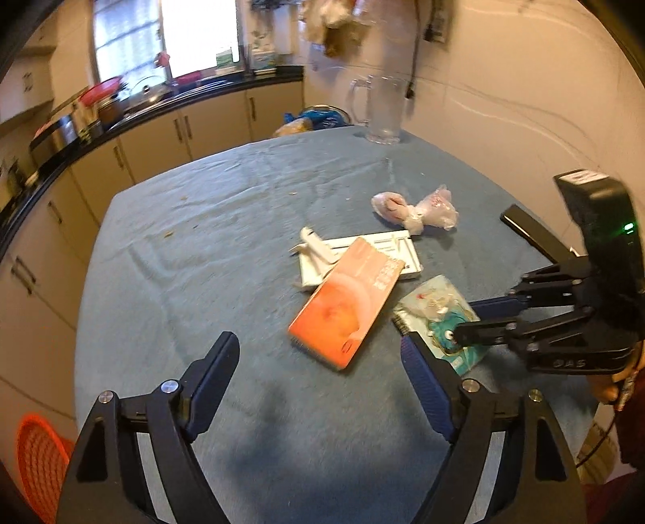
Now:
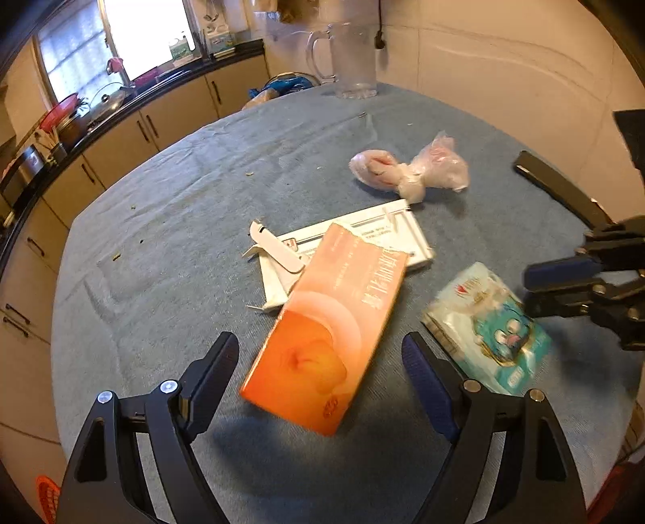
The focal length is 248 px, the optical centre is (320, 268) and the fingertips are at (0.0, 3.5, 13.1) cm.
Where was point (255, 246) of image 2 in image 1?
[300, 245]
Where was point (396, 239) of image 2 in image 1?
[398, 255]
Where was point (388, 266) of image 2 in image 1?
[391, 267]
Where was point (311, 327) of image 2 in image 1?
[340, 295]
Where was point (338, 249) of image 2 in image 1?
[361, 252]
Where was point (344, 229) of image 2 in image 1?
[366, 242]
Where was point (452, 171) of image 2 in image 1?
[445, 215]
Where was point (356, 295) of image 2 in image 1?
[370, 281]
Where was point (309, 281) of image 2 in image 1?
[341, 268]
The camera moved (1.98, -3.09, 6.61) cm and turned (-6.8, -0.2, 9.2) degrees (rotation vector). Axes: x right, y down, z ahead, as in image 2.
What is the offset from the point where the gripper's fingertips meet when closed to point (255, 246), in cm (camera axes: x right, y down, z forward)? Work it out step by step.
Same point in image 1: (300, 245)
Lens distortion: small
Without the rotation = (300, 245) rotated by (6.8, 0.2, -9.2) degrees = (295, 218)
Disparity in x = 295 - 255 = 40 px
Pixels from centre = 295 - 320 = -25 px
Depth = (focal length * move right - pixels from centre * move ahead) / disparity = (248 * 1.98 - (-25) * 6.61) / 40 = (491.04 - (-165.25)) / 40 = 656.29 / 40 = 16.4 cm
Right of the camera = (x - centre x) * depth / focal length = (255 - 320) * 16.4 / 248 = -4.3 cm
Down from the camera = (y - centre y) * depth / focal length = (246 - 268) * 16.4 / 248 = -1.5 cm
From the fingertips = (right, down, depth) - fingertips = (-4.3, -1.5, 16.4) - (0.0, 3.5, 13.1) = (-4.3, -5.0, 3.3) cm
Would the fingertips close on that exact spot? no
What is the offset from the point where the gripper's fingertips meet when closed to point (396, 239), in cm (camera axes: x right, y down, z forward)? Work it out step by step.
Same point in image 1: (398, 255)
Lens distortion: small
Without the rotation = (398, 255) rotated by (6.8, 0.2, -9.2) degrees = (395, 213)
Disparity in y = 213 - 239 = -26 px
Pixels from centre = 213 - 268 = -55 px
Depth = (focal length * move down - pixels from centre * move ahead) / disparity = (248 * (-3.09) - (-55) * 6.61) / (-26) = (-766.32 - (-363.55)) / (-26) = -402.77 / (-26) = 15.5 cm
Right of the camera ~ 4.9 cm
Down from the camera ~ -1.9 cm
From the fingertips = (right, down, depth) - fingertips = (4.9, -1.9, 15.5) - (0.0, 3.5, 13.1) = (4.9, -5.4, 2.4) cm
Would the fingertips close on that exact spot? no
